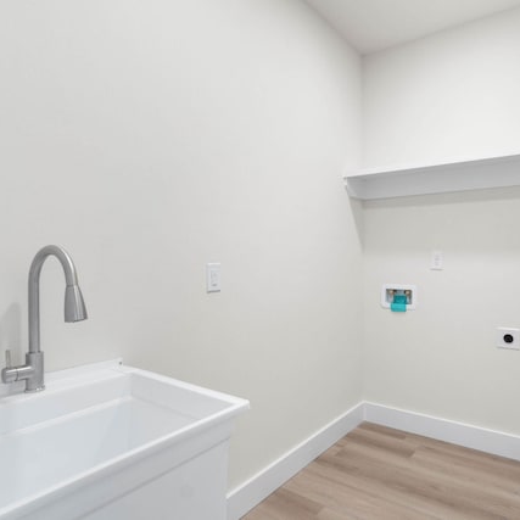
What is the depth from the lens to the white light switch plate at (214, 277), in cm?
167.9
